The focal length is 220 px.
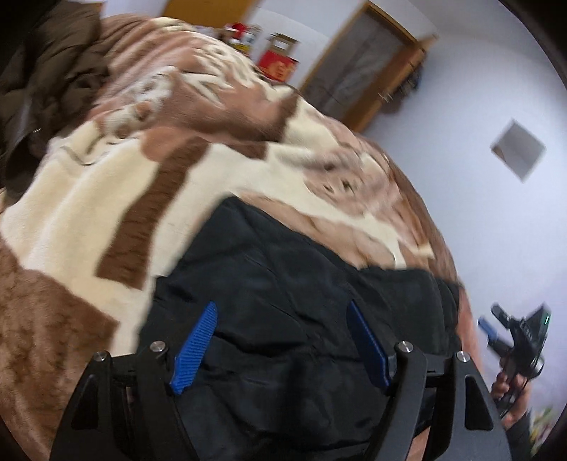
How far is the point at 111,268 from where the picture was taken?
0.199 meters

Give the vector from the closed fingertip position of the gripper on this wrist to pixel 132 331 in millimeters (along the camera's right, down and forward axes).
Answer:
(-157, 57, 47)

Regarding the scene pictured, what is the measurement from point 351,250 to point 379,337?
0.363 meters

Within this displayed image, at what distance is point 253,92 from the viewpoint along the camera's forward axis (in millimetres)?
468

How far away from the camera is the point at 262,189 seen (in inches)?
16.06

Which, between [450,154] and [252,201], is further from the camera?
[450,154]

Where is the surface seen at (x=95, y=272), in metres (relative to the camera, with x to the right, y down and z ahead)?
(-0.215, 0.033, 0.184)

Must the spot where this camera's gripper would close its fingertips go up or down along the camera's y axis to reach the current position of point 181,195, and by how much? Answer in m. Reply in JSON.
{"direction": "up", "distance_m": 0.109}

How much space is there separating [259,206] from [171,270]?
194 millimetres

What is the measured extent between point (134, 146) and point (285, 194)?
1.033 feet

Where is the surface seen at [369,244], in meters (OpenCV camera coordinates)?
(0.205, 0.002, 0.474)

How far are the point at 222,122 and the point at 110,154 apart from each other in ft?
0.856

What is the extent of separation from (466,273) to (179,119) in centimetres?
163.7

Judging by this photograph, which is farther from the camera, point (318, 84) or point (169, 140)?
point (318, 84)

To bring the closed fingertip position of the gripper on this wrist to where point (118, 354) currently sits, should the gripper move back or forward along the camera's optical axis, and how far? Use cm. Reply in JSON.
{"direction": "forward", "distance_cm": 2.4}

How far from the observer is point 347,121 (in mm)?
2442

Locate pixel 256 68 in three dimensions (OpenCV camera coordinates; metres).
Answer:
(-0.073, -0.535, 0.506)

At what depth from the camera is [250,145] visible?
17.49 inches

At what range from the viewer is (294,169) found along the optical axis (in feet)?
1.677

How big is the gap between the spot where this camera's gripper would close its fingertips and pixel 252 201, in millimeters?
273

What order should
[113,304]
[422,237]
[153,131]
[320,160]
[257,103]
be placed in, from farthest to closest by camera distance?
1. [422,237]
2. [320,160]
3. [257,103]
4. [153,131]
5. [113,304]

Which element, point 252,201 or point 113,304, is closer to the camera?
point 113,304

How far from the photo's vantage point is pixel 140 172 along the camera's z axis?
0.950ft

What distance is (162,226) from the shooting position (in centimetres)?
26.7

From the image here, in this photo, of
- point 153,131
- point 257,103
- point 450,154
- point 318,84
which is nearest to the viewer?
point 153,131

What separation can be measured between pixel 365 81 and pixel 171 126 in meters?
3.012

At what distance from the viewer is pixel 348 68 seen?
81.18 inches
